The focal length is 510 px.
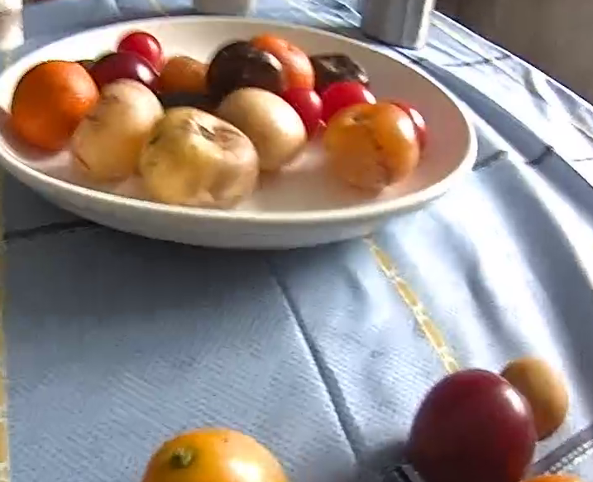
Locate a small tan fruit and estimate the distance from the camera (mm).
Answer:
(538,395), 152 mm

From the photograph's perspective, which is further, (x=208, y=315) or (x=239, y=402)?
(x=208, y=315)

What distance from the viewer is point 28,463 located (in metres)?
0.122

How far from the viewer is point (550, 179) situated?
0.313m

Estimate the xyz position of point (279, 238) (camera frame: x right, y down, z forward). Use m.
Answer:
(-0.006, -0.001, 0.175)

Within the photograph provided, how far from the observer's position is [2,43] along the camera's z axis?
1.261 ft

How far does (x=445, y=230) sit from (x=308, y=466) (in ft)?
0.470

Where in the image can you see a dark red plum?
(471, 436)

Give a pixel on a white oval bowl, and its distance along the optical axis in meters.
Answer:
(343, 217), 0.172 meters

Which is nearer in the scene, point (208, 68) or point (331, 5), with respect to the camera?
point (208, 68)

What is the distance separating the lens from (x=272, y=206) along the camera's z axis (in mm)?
211

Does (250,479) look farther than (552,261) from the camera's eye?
No

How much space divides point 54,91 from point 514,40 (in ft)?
5.584

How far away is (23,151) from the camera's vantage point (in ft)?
0.707

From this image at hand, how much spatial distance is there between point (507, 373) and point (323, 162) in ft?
0.439

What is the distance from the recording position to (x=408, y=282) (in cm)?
21.0

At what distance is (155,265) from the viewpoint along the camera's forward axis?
0.193m

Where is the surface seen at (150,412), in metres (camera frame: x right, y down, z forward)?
(-0.044, 0.052, 0.144)

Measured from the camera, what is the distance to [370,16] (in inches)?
18.66

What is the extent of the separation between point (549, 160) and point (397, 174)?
0.569 feet
